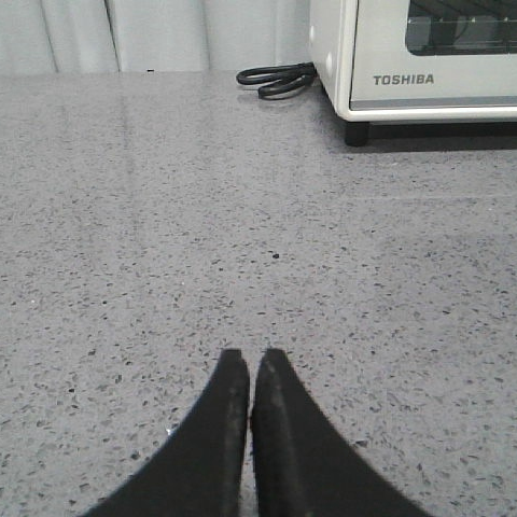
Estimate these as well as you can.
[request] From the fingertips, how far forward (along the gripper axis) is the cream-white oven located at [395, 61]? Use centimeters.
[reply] 28 cm
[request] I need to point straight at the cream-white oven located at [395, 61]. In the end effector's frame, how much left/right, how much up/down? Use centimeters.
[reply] 10 cm to the right, then 6 cm up
